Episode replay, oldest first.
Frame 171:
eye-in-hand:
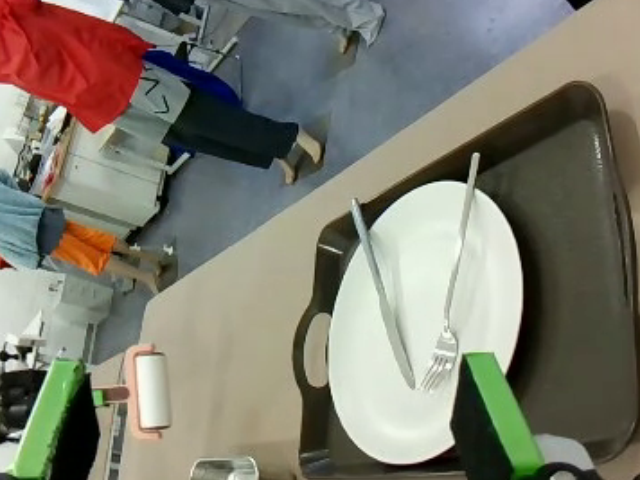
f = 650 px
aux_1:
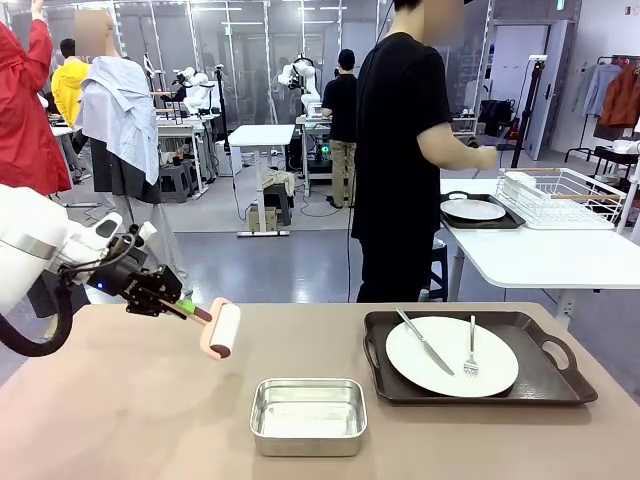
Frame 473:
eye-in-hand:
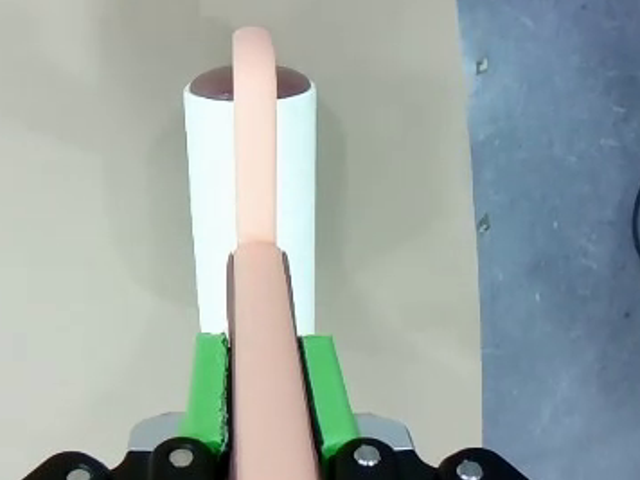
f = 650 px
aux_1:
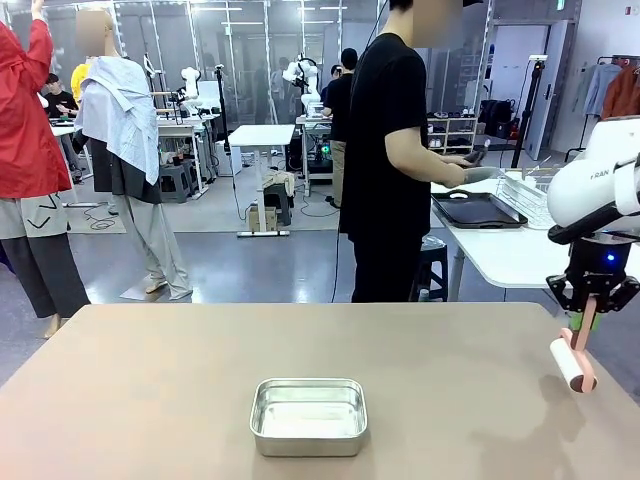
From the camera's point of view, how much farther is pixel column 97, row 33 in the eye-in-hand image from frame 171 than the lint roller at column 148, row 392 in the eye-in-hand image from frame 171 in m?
1.561
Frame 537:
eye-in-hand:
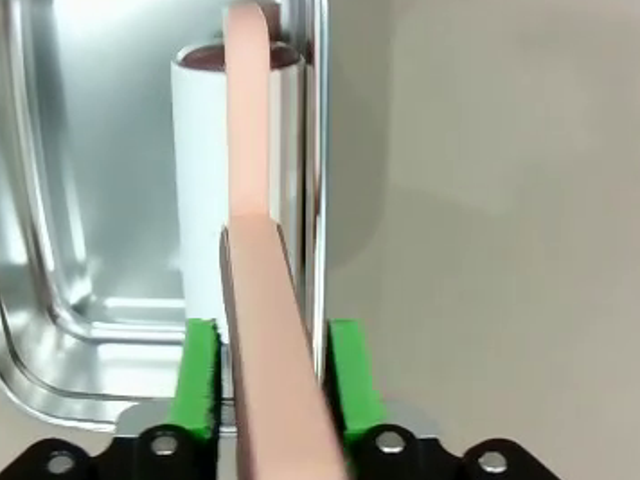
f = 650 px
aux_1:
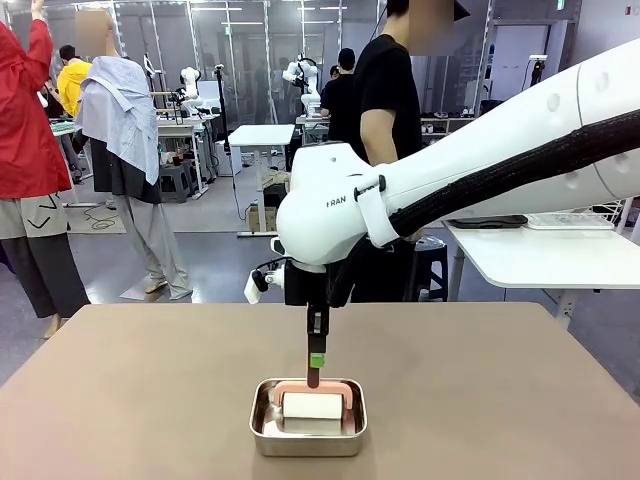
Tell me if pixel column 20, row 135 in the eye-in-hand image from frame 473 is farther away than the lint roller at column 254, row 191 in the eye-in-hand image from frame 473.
yes
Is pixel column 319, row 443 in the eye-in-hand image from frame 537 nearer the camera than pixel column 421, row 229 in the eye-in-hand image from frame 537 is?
yes
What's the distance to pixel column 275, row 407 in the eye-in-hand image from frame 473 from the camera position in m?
0.118
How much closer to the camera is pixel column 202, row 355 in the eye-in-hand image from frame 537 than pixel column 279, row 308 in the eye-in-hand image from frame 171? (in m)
0.719
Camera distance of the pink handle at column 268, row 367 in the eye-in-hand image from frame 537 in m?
0.124
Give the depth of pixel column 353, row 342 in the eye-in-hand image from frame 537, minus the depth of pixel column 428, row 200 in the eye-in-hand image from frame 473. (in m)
-0.152
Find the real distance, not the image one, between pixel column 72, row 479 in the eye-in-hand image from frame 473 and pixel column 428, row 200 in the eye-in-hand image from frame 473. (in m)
0.219
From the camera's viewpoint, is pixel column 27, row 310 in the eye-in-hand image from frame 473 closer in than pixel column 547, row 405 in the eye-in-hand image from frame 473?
yes
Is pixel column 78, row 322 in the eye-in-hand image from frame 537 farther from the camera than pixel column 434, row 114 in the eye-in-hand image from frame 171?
no
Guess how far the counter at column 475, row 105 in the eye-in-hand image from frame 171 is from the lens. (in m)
0.627
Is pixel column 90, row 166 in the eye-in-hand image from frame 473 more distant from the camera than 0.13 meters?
yes
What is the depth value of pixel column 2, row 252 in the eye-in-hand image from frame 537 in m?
0.232
